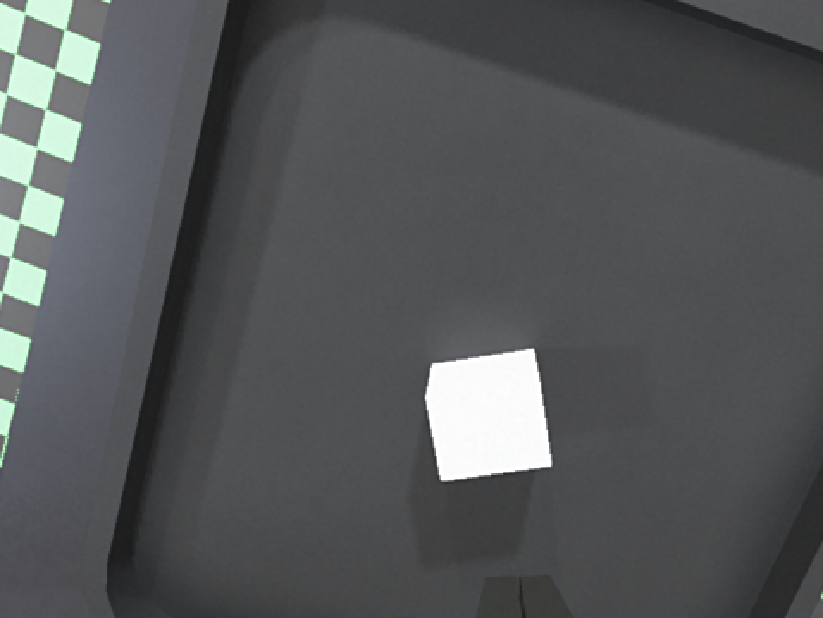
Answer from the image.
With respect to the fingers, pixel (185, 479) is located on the left.
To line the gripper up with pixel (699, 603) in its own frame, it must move 90 mm down.
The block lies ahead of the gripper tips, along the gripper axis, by 107 mm.
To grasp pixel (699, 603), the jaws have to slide right.
